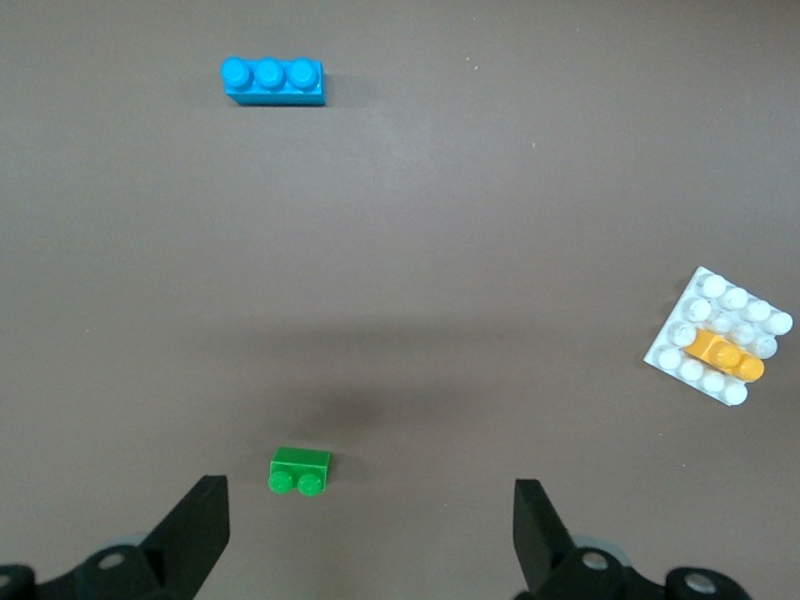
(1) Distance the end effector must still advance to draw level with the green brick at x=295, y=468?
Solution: 36.2 centimeters.
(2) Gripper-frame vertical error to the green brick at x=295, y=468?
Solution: Down by 15.1 centimeters.
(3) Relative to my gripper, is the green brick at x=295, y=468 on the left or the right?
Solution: Left.
